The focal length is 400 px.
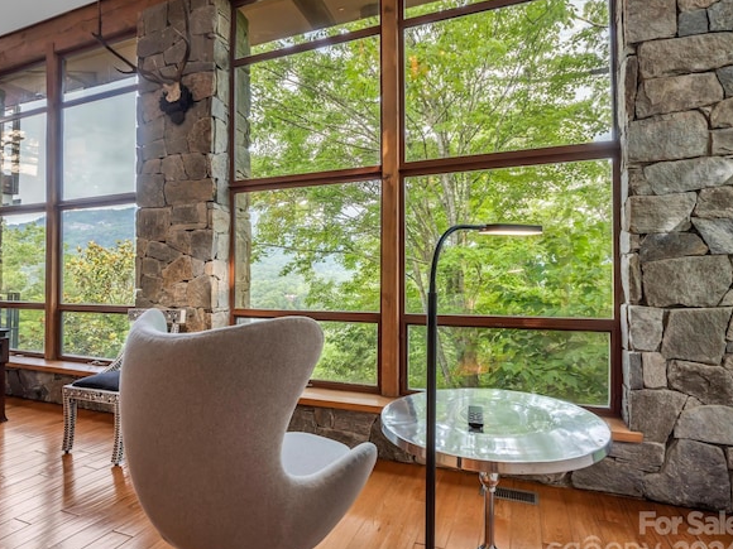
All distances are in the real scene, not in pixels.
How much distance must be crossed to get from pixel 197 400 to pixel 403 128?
2.30 m

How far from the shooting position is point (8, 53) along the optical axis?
4154mm

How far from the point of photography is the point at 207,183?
3.09m

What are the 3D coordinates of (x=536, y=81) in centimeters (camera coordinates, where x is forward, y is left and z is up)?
(251, -105, 120)

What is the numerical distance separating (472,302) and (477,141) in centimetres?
104

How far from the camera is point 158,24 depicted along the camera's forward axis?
11.0 feet

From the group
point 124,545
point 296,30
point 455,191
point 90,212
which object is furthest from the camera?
point 90,212

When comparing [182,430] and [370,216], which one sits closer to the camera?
[182,430]

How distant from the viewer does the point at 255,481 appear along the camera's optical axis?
105cm

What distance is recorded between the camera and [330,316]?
2886 mm

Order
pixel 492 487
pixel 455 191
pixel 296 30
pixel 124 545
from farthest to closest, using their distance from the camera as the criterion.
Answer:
pixel 296 30 → pixel 455 191 → pixel 124 545 → pixel 492 487

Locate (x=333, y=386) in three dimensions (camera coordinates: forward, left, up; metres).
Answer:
(2.86, 0.24, -0.81)

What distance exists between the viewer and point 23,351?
4.02 m

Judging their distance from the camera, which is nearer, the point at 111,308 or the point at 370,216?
the point at 370,216

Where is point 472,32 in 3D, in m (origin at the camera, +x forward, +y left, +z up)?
(2.68, -0.70, 1.60)

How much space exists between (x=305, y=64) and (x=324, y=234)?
1.33m

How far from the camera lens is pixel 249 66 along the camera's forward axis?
3299 mm

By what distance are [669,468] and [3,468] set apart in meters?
3.76

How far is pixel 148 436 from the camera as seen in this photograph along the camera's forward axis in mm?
1093

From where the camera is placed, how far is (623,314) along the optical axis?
2.20 metres

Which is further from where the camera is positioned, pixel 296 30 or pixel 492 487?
pixel 296 30

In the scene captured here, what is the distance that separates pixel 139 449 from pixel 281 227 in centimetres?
218

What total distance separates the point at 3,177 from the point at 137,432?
4.89m
